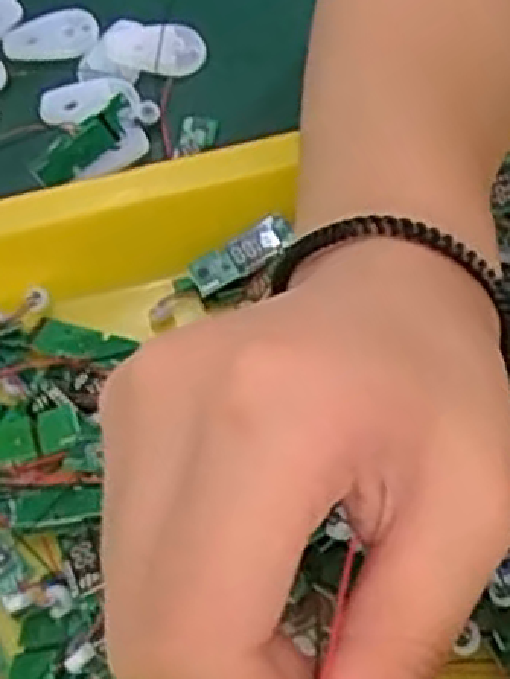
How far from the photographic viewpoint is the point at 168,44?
38.4 cm

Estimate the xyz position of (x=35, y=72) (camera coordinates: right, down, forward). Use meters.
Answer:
(-0.082, -0.100, 0.387)

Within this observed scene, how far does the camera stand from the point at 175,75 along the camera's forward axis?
38.4 centimetres

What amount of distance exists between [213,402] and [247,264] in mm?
176

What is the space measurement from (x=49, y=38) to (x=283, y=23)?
0.091m

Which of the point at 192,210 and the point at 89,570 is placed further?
the point at 192,210

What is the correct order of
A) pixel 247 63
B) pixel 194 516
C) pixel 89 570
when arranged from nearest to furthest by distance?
pixel 194 516 → pixel 89 570 → pixel 247 63

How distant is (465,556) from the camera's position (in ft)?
0.563

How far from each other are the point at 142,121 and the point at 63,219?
0.068 metres

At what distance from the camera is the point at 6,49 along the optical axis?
1.307 ft

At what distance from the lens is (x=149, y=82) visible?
381mm

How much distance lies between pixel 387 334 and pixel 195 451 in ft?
0.134

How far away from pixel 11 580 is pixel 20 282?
0.092 meters

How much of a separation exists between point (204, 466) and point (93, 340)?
0.566 ft

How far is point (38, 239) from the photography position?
1.052ft

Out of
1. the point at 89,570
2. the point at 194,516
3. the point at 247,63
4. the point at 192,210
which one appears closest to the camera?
the point at 194,516

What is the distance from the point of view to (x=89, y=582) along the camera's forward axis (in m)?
0.283

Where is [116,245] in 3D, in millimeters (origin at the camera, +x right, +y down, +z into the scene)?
(-43, -30, 327)

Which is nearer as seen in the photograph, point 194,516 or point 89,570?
point 194,516

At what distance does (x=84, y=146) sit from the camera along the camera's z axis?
360 millimetres

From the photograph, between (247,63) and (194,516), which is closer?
(194,516)

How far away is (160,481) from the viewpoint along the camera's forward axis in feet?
0.524

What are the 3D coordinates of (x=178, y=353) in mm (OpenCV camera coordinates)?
(-12, 2, 169)
